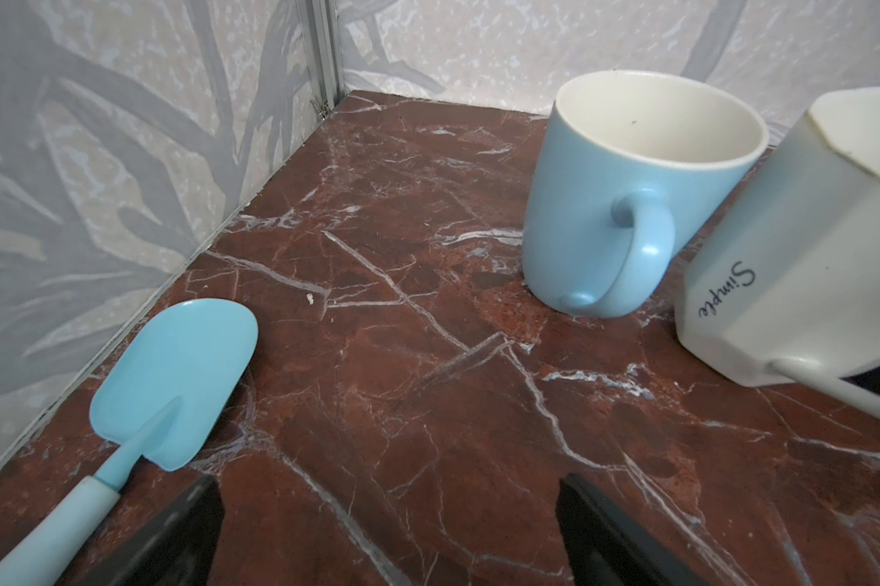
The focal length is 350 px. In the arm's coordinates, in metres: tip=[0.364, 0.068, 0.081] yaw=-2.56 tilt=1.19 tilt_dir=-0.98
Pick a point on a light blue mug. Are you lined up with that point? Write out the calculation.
Light blue mug: at (608, 204)
Where the gripper would land if it went straight down: (393, 544)
Offset right in the image ≈ 0.095 m
Offset up in the image ≈ 0.099 m
Image right, in the arm's axes = (cos(yaw), sin(yaw)) = (cos(-2.56), sin(-2.56)) = (-0.836, -0.549)
Image up, in the arm's axes = (-sin(yaw), cos(yaw)) = (0.549, -0.836)
Move = offset right * image right + offset up * image up = 0.095 * (-0.836, -0.549) + 0.099 * (0.549, -0.836) = (-0.025, -0.135) m
New position = tip + move = (0.364, 0.068) + (-0.025, -0.135) = (0.339, -0.067) m
Distance to move = sqrt((-0.025)^2 + (-0.135)^2) = 0.137 m
Lined up (within 0.02 m)? 0.137 >= 0.02, so no
